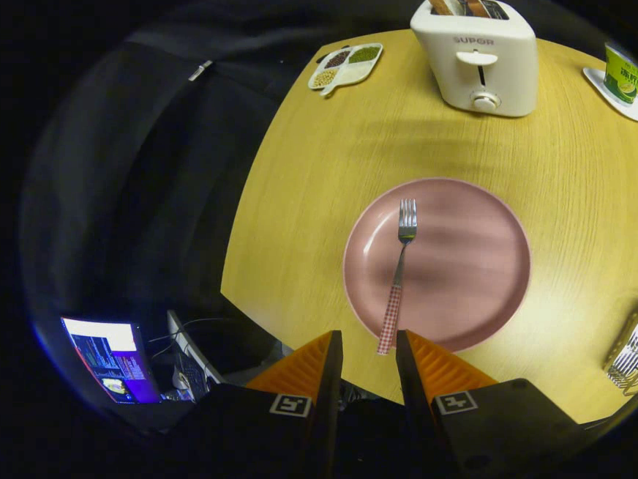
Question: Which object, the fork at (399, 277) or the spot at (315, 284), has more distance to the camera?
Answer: The spot at (315, 284)

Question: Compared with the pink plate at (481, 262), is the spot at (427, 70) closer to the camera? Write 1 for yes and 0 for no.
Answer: 0

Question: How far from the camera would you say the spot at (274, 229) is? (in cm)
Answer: Approx. 43.3 cm

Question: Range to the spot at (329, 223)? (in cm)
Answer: Approx. 35.5 cm

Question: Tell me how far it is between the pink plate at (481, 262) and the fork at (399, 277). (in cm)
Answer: Approx. 9.7 cm

